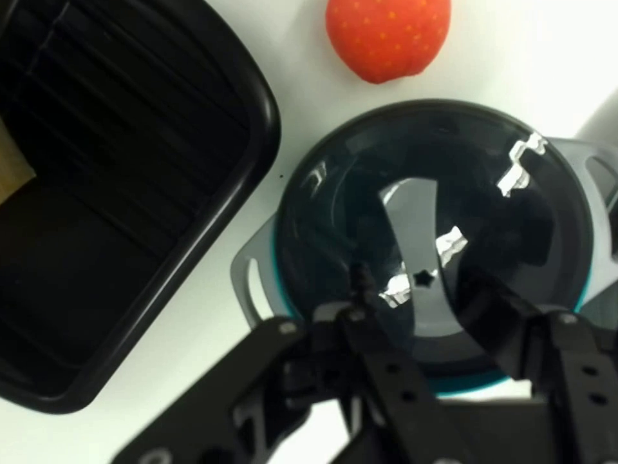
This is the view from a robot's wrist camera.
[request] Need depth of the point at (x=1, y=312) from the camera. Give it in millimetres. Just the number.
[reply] 307
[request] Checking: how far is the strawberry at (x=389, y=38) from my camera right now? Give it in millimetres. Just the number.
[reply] 192
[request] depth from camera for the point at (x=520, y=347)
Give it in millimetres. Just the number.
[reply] 102
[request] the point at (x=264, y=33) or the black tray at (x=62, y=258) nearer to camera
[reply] point at (x=264, y=33)
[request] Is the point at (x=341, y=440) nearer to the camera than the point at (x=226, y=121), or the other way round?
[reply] point at (x=226, y=121)
